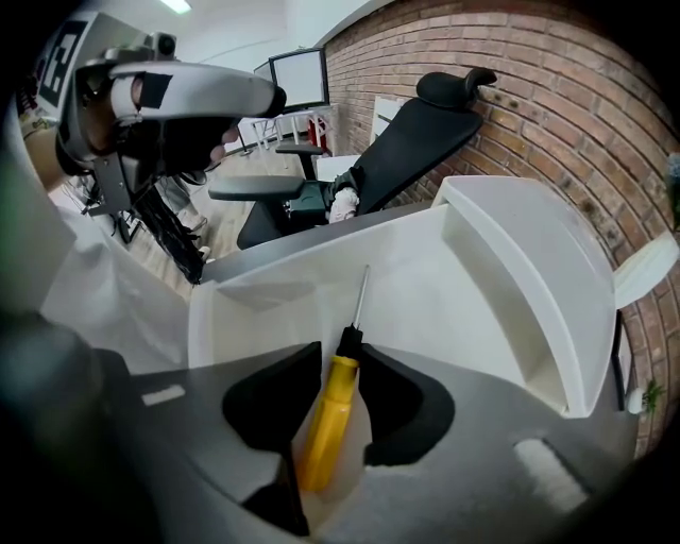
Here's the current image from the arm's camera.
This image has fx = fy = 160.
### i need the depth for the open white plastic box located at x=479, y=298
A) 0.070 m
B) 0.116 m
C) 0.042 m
B) 0.116 m

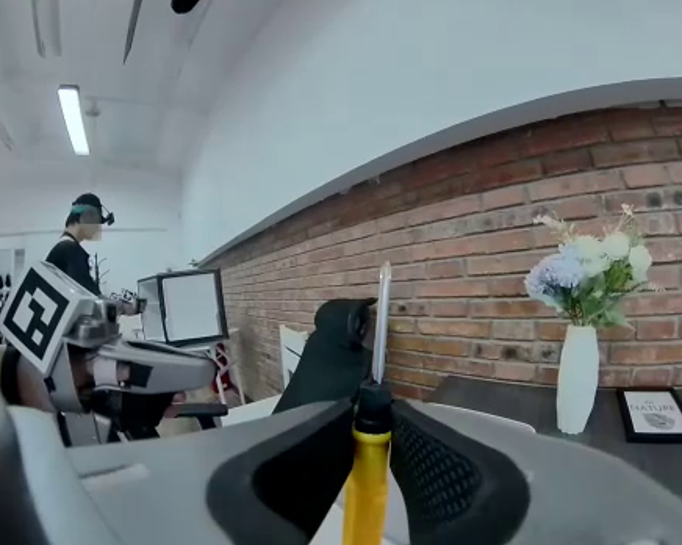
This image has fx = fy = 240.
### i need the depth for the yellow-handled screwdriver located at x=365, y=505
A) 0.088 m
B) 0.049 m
A) 0.088 m

